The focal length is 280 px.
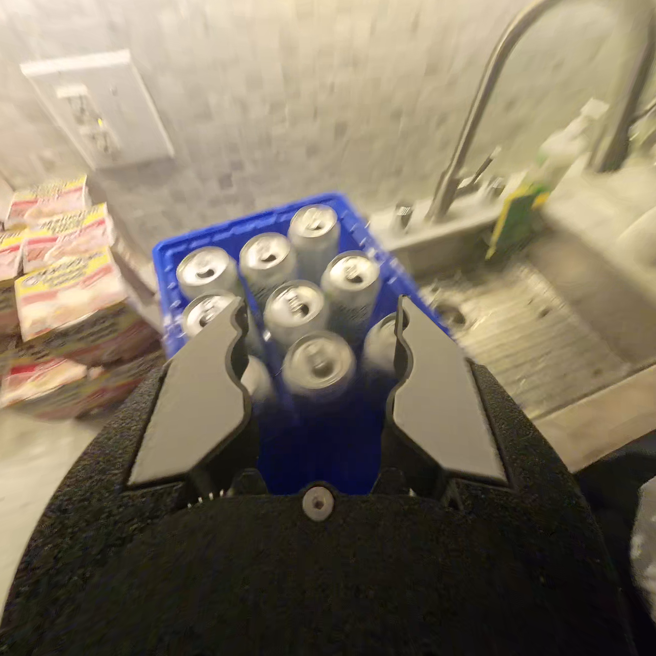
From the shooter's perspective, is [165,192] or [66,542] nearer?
[66,542]

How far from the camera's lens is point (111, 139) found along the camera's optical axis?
0.386 m

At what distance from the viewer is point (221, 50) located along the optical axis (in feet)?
1.188

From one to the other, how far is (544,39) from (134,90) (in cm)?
69.6

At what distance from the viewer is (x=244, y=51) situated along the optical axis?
37.0 centimetres

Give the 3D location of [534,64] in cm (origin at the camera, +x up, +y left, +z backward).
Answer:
(50.9, -40.0, -53.2)

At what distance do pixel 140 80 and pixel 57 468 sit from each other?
21.55 inches

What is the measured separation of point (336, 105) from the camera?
464 mm

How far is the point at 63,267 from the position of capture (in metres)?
0.311

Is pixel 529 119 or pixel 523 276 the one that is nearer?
pixel 529 119

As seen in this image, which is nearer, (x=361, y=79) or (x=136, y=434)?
(x=136, y=434)

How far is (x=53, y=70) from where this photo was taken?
12.61 inches

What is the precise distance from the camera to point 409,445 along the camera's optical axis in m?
0.068

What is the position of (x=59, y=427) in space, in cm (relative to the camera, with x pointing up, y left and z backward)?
(-15.5, 41.9, -43.0)

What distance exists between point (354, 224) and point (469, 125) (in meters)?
0.332

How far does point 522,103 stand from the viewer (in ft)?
1.941

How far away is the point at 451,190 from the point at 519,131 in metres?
0.255
